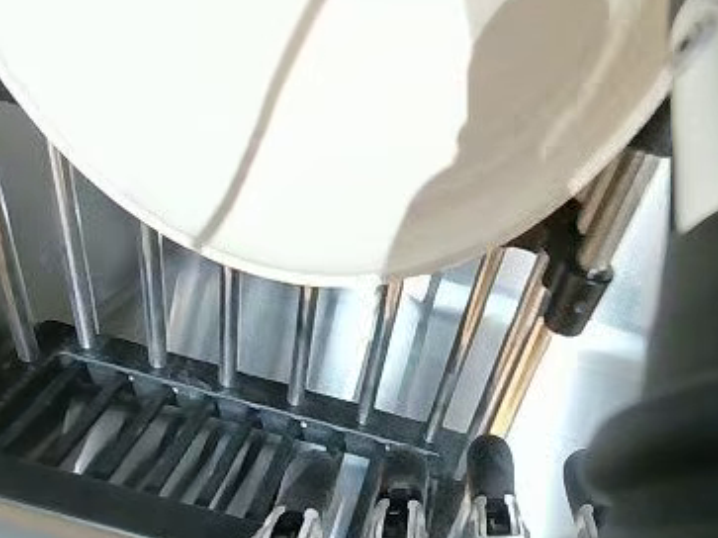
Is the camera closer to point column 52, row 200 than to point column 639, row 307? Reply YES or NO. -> YES
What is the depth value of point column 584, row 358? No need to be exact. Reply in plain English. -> Point column 584, row 358 sits 0.28m from the camera.
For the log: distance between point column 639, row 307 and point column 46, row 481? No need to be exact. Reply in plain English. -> Taking depth into account, point column 639, row 307 and point column 46, row 481 are 0.28m apart.
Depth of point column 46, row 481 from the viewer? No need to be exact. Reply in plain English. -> The estimated depth of point column 46, row 481 from the camera is 0.24m.
